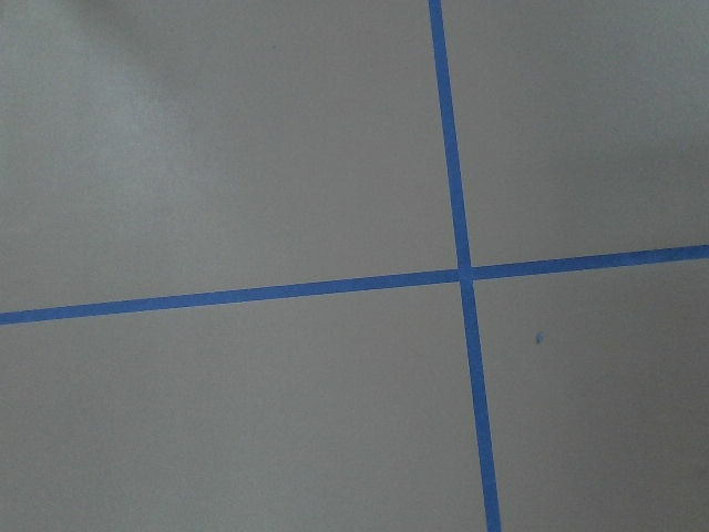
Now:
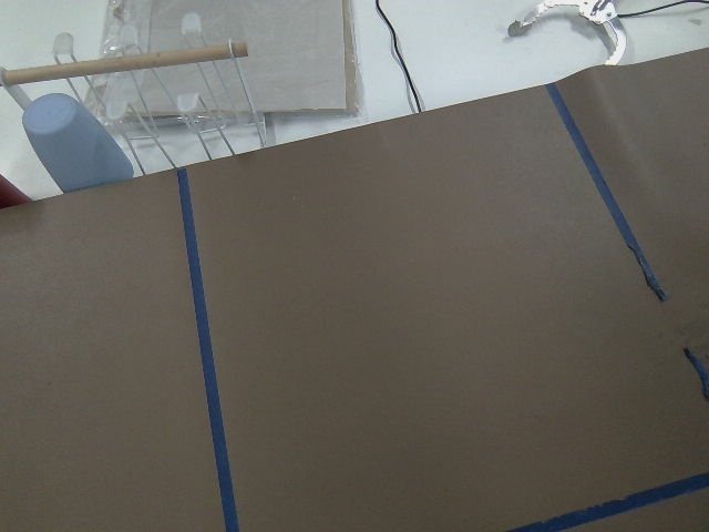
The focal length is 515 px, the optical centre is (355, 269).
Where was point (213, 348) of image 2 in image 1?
[442, 29]
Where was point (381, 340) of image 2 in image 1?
[634, 39]
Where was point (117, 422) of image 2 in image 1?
[341, 92]
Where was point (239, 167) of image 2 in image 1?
out of view
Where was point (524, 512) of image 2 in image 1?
out of view
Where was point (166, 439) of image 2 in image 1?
[390, 113]
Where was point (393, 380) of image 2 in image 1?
[642, 82]
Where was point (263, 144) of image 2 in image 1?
out of view
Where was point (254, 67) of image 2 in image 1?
out of view
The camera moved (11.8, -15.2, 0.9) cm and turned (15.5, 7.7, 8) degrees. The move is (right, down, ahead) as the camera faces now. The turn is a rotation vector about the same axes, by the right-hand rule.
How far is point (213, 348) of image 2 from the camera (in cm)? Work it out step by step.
Match in image 1: (442, 29)
Lens distortion: small
With the camera's turn undone = (442, 29) rotated by (-15.5, -7.7, -8) degrees = (346, 180)
Shift in y = 180 - 348 = -168 px
Pixels from centre = 180 - 269 = -89 px
Depth = (focal length · move down - pixels from centre · move ahead) / shift = (515 · (-15.2) - (-89) · 0.9) / (-168) = (-7828 - (-80.1)) / (-168) = -7747.9 / (-168) = 46.1 cm
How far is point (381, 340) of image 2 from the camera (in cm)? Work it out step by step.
Match in image 1: (634, 39)
Lens distortion: small
With the camera's turn undone = (634, 39) rotated by (-15.5, -7.7, -8) degrees = (511, 172)
Shift in y = 172 - 340 = -168 px
Pixels from centre = 172 - 269 = -97 px
Depth = (focal length · move down - pixels from centre · move ahead) / shift = (515 · (-15.2) - (-97) · 0.9) / (-168) = (-7828 - (-87.3)) / (-168) = -7740.7 / (-168) = 46.1 cm
